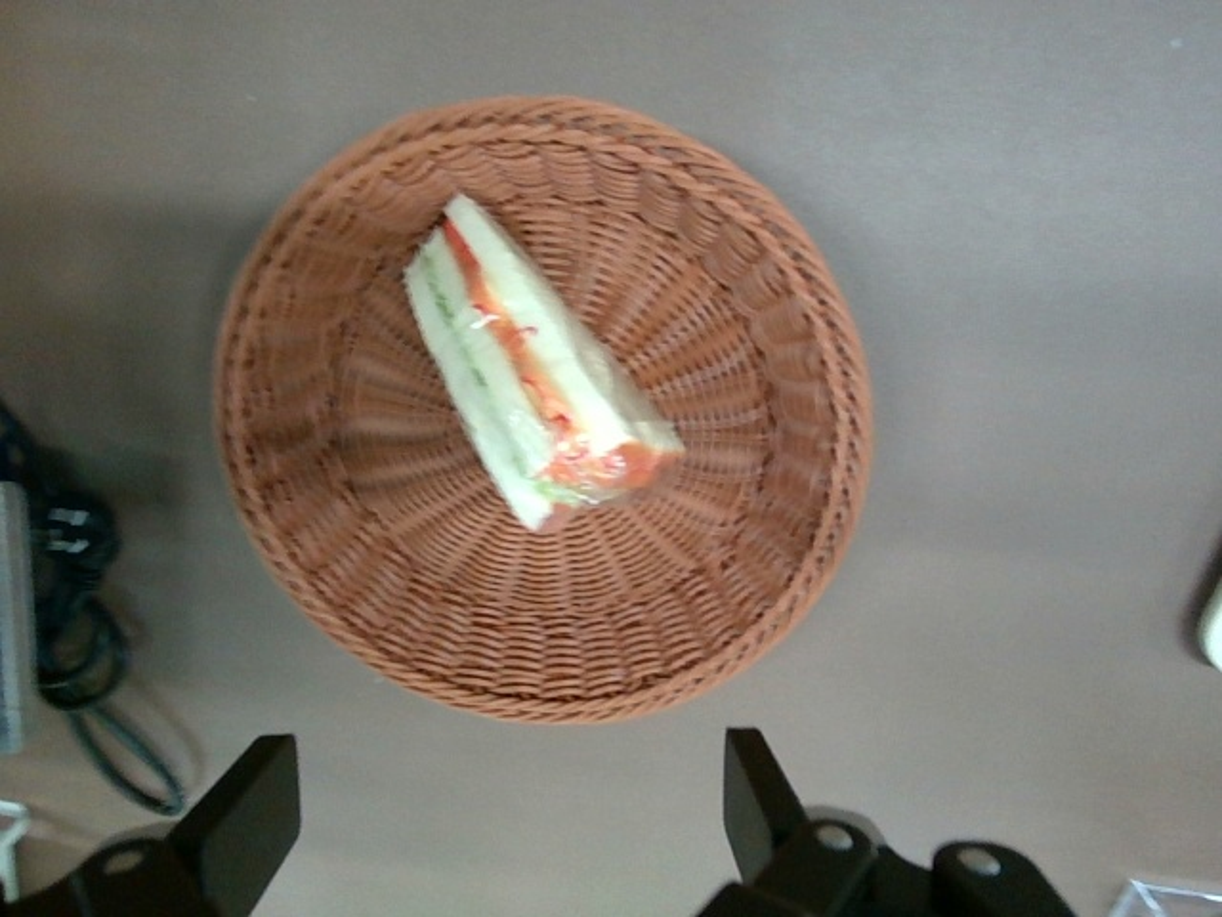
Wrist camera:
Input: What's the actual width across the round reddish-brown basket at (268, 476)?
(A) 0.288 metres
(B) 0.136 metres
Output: (A) 0.288 metres
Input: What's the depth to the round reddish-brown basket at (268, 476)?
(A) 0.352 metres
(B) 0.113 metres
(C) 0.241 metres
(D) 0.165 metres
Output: (A) 0.352 metres
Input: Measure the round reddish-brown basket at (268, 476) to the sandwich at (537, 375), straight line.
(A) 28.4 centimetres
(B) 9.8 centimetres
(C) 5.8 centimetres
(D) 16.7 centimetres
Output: (D) 16.7 centimetres
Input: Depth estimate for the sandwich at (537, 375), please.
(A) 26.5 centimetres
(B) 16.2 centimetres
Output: (A) 26.5 centimetres
